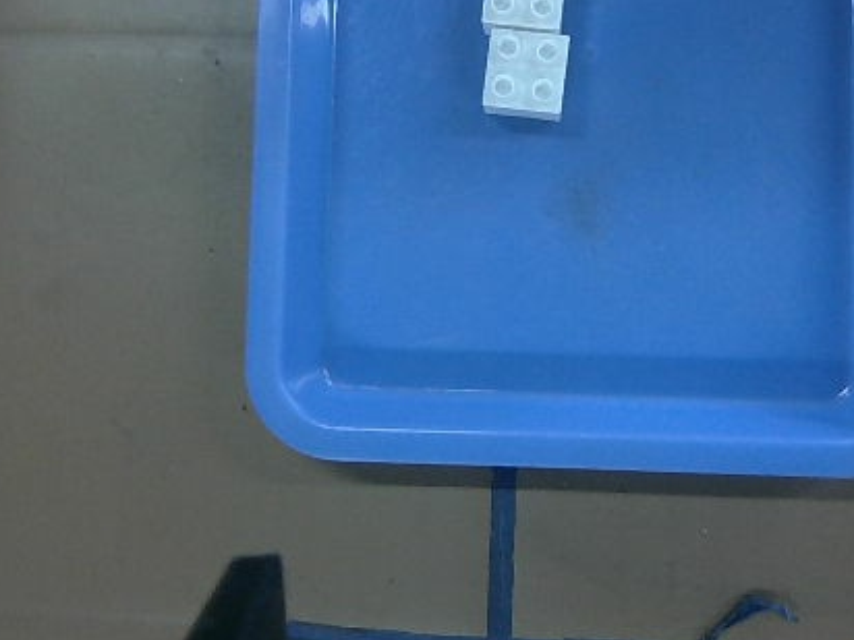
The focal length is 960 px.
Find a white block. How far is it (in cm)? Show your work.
Location: (527, 61)
Edges: (521, 117), (530, 33)
Apparent size = √((530 − 521)² + (117 − 33)²) = 84 px
Physical size ≈ 3.4 cm
Depth = focal length × physical size ÷ apparent size = 960 × 3.4 ÷ 84 = 38.9 cm
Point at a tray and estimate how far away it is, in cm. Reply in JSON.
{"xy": [678, 278], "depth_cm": 39.6}
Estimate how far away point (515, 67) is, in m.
0.385
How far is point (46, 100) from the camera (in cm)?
41.5
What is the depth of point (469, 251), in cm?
40.0
